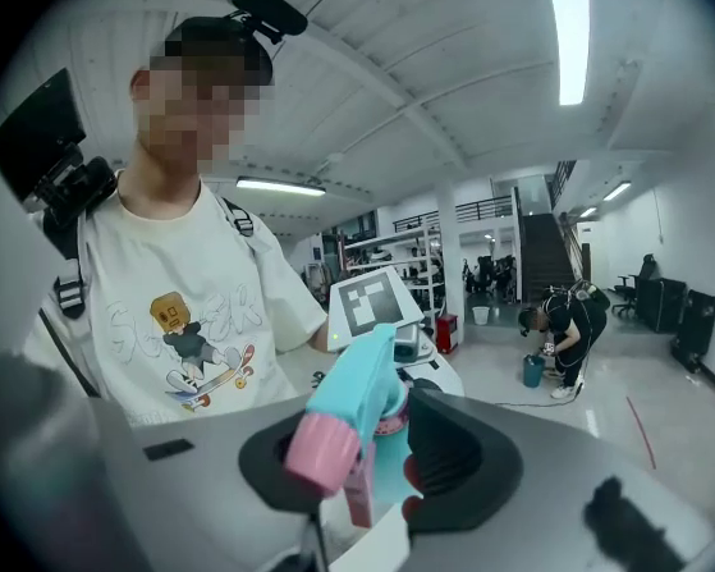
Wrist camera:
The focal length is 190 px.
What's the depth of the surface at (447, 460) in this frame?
~63mm
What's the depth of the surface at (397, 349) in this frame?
~168mm
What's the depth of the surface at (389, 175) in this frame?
~2970mm
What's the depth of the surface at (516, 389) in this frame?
~1478mm
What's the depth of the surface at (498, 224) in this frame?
~3765mm
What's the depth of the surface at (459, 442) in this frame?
~57mm
